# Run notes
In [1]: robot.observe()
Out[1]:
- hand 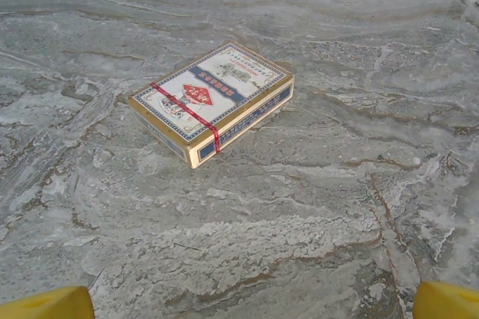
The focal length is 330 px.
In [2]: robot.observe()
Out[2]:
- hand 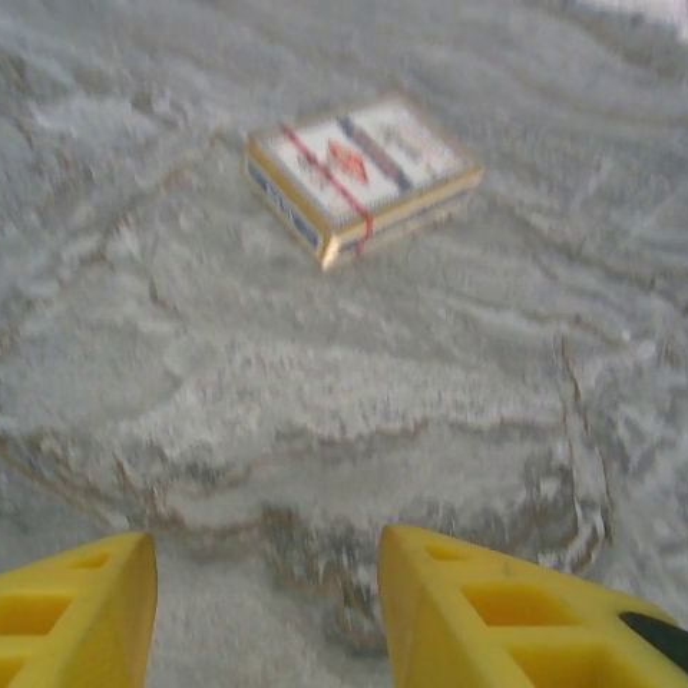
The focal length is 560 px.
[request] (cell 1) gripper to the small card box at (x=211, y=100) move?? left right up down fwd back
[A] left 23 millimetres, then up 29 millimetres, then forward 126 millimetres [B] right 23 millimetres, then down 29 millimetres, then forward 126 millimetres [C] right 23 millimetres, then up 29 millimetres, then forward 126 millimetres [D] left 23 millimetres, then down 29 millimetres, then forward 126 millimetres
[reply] [A] left 23 millimetres, then up 29 millimetres, then forward 126 millimetres
